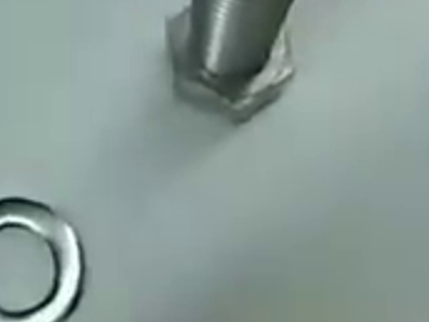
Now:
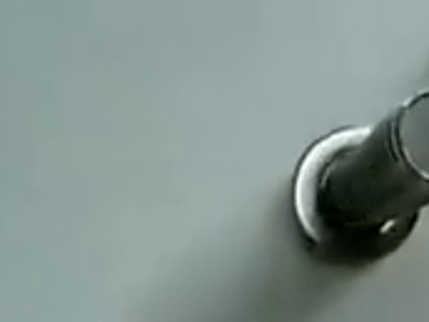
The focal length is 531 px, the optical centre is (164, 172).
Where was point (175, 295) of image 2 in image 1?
[55, 153]
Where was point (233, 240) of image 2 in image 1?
[120, 98]
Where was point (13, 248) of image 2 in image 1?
out of view
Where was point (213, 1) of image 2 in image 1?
out of view
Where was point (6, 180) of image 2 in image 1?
out of view
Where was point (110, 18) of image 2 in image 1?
out of view
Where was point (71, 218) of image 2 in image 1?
out of view
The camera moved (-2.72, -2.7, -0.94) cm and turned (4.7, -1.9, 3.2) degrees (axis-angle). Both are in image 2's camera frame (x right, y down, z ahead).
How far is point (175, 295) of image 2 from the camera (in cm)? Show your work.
In image 1: (55, 153)
Lens distortion: small
Without the rotation = (55, 153) rotated by (-4.7, 1.9, -3.2) degrees = (73, 202)
Disparity in x = 73 - 175 = -102 px
Pixels from centre = 73 - 164 = -91 px
Depth = (focal length * move right - pixels from centre * move ahead) / disparity = (531 * (-2.72) - (-91) * (-0.94)) / (-102) = (-1444.32 - 85.54) / (-102) = -1529.86 / (-102) = 15.0 cm
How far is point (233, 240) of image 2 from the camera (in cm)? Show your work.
In image 1: (120, 98)
Lens distortion: small
Without the rotation = (120, 98) rotated by (-4.7, 1.9, -3.2) degrees = (135, 144)
Disparity in x = 135 - 233 = -98 px
Pixels from centre = 135 - 164 = -29 px
Depth = (focal length * move right - pixels from centre * move ahead) / disparity = (531 * (-2.72) - (-29) * (-0.94)) / (-98) = (-1444.32 - 27.26) / (-98) = -1471.58 / (-98) = 15.0 cm
